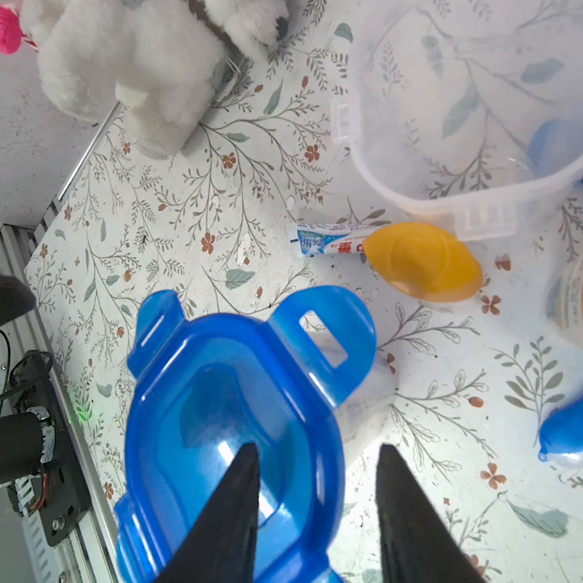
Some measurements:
Operator: In the wrist view, how should the gripper be shifted to sit in line with the blue lid near [238, 380]?
Robot: left 2.7 cm; up 0.9 cm
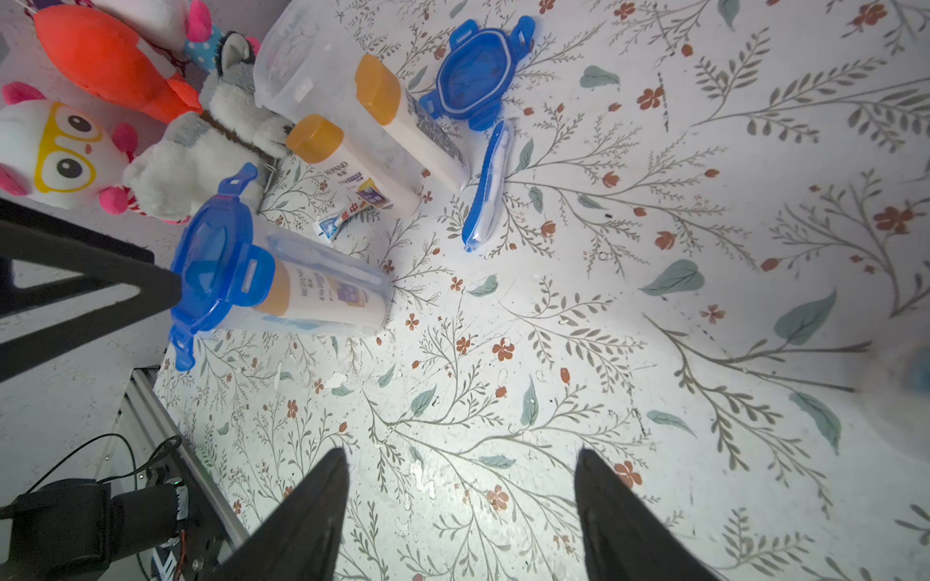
Operator: In the wrist view, how should the gripper be shifted to sit in line with the blue lid near [224, 269]?
Robot: left 14.1 cm; up 1.0 cm
